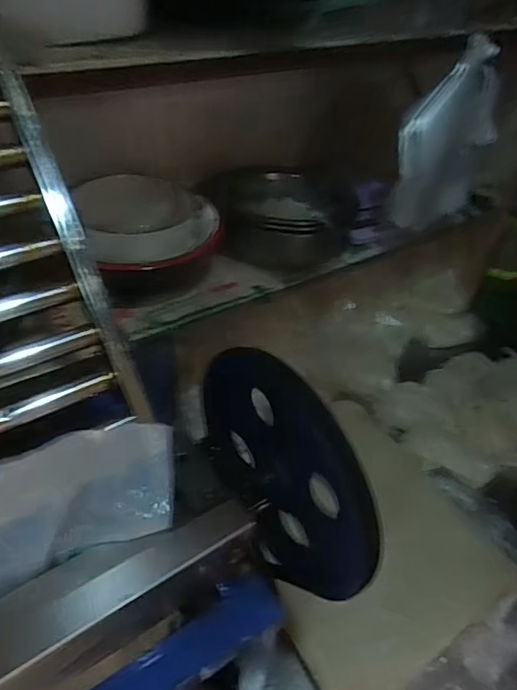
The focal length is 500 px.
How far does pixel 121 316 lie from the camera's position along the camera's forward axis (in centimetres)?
60.3

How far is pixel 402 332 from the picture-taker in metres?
1.05

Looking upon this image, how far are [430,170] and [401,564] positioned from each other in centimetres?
61.4

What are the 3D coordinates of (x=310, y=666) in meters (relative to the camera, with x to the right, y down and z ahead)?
(0.060, 0.370, 0.574)

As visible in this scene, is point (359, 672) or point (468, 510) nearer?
point (359, 672)

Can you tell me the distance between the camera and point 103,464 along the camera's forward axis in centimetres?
33.5

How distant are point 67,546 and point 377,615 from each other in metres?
0.42

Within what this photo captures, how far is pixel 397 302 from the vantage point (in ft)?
3.42

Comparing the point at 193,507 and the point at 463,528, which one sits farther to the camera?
the point at 463,528

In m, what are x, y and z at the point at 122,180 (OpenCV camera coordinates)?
(-0.171, -0.207, 0.628)

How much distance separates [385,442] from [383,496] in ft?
0.30

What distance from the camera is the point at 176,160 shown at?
0.72 meters

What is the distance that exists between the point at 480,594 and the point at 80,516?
2.073ft

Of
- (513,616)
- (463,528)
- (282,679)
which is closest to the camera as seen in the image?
(282,679)

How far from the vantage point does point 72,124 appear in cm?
62.8

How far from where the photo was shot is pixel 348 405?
2.972 feet

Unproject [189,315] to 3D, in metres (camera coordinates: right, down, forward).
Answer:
(-0.085, -0.037, 0.616)

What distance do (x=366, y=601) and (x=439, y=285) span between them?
0.67 m

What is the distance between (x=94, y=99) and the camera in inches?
24.73

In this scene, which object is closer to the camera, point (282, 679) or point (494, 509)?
point (282, 679)

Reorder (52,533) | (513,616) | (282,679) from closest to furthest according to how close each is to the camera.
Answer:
(52,533) < (282,679) < (513,616)

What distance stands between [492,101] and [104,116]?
0.50 m

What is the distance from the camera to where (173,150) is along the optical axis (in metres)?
0.71
